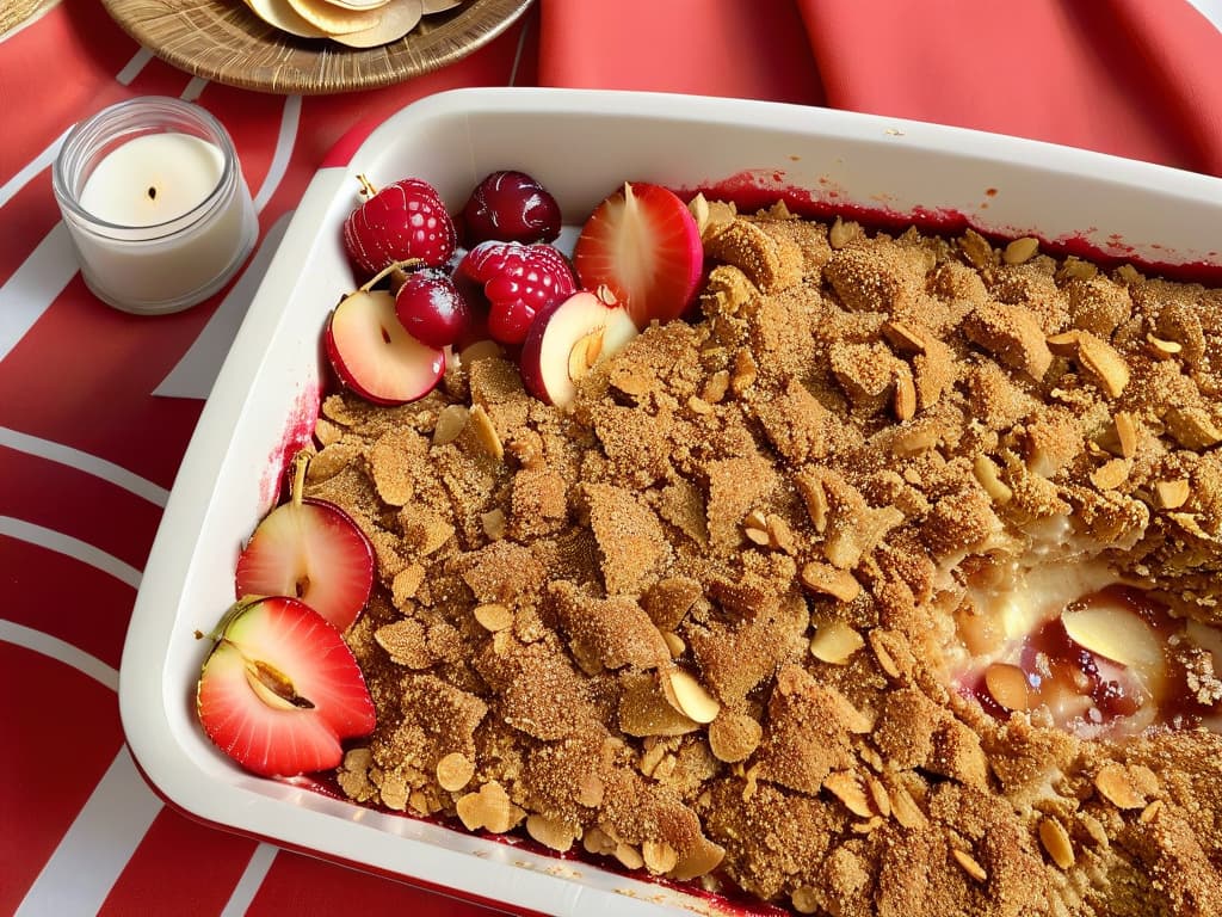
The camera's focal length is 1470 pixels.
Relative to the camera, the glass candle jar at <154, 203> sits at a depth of 416 mm.
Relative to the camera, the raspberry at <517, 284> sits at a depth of 374 mm.
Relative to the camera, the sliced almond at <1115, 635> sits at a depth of 377 mm.
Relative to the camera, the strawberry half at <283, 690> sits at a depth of 338 mm.
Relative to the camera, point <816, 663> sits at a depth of 340 mm.
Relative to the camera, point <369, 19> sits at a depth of 434 mm.
